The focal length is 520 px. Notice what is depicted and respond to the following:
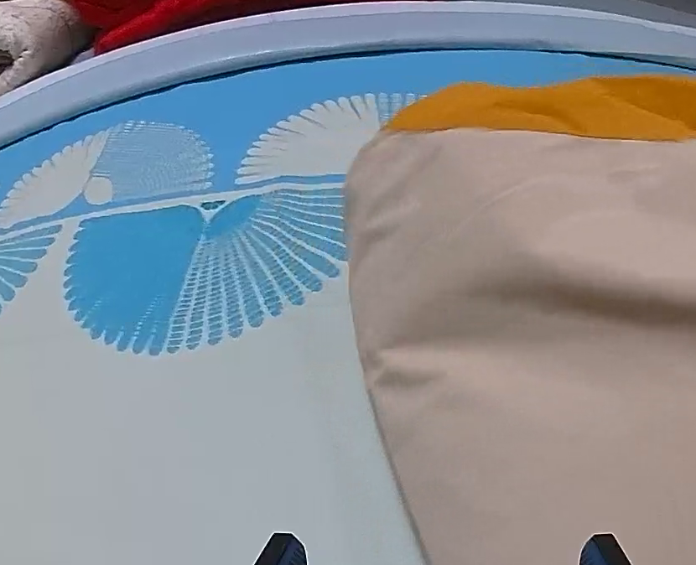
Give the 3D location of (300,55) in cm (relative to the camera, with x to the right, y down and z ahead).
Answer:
(-6.7, -28.1, 59.4)

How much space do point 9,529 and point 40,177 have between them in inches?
15.28

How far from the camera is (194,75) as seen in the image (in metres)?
0.589

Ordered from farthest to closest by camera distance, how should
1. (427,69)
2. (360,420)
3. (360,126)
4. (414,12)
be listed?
(414,12), (427,69), (360,126), (360,420)

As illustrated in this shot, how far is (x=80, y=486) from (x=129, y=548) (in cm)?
5.5

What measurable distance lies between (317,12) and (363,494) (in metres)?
0.622

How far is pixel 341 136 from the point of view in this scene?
1.560 feet

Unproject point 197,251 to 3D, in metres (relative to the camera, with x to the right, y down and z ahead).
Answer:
(-0.115, -0.027, 0.387)

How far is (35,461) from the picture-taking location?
0.281 metres

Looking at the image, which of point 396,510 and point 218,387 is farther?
point 218,387

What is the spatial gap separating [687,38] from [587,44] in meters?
0.251

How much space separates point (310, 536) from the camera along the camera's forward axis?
0.239 meters

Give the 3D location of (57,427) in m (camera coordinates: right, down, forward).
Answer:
(-0.197, 0.081, 0.296)

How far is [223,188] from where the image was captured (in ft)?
1.433

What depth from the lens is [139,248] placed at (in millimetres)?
397

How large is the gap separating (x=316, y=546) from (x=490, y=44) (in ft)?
2.007

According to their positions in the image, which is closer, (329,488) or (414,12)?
(329,488)

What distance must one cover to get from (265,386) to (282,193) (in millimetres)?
182

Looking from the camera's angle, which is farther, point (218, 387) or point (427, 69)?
point (427, 69)

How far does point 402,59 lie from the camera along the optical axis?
58.6 centimetres

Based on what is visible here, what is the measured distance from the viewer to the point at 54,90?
58.8 cm

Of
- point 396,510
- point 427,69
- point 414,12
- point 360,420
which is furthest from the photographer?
point 414,12

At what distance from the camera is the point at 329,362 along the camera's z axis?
306mm
